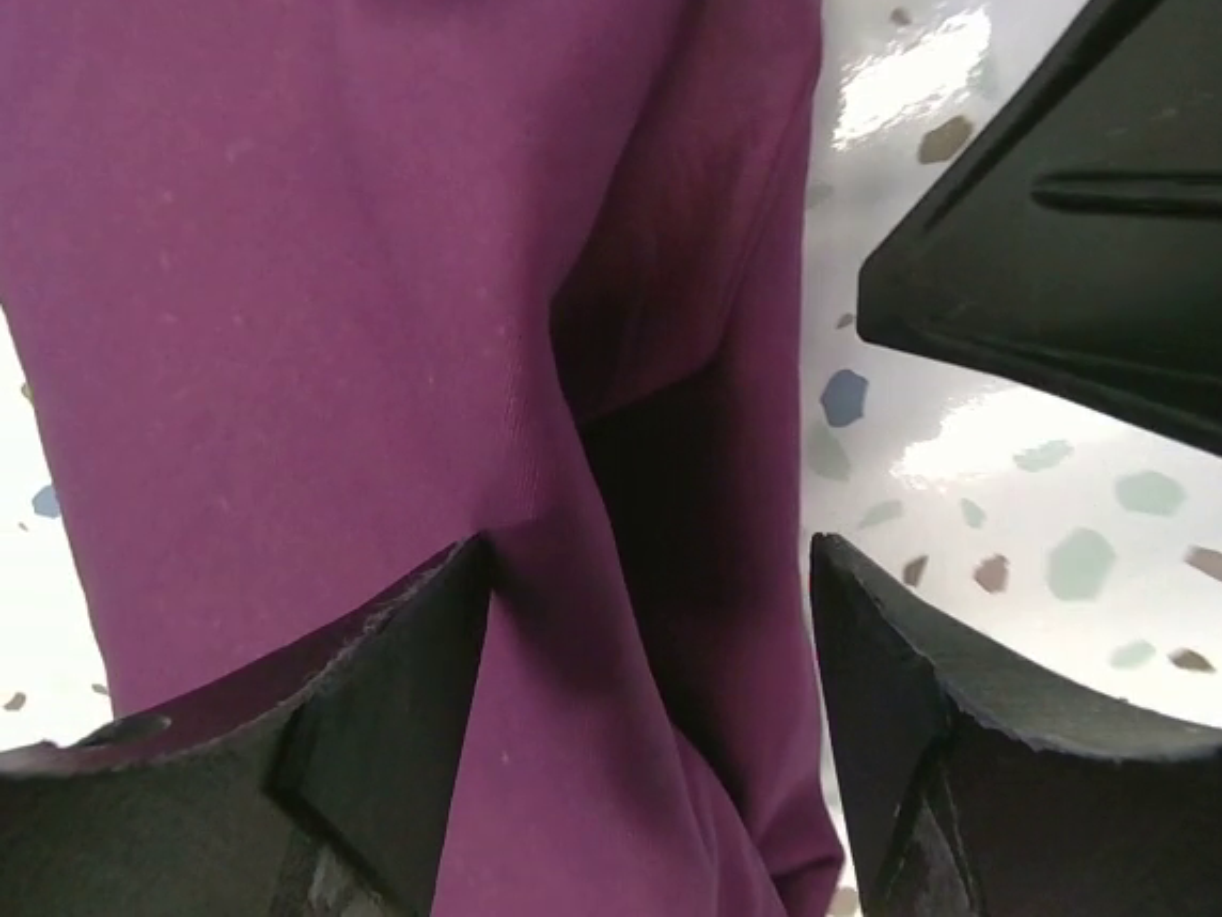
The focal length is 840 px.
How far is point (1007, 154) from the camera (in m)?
0.10
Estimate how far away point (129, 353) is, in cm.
19.4
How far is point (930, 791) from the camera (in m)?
0.08
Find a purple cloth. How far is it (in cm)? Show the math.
Location: (306, 381)
Opposite edges: (39, 403), (795, 403)
Size in pixels = 795 − 39 = 756 px
Physical size ≈ 18.4 cm
Depth = focal length × physical size ÷ size in pixels = 840 × 18.4 ÷ 756 = 20.4 cm
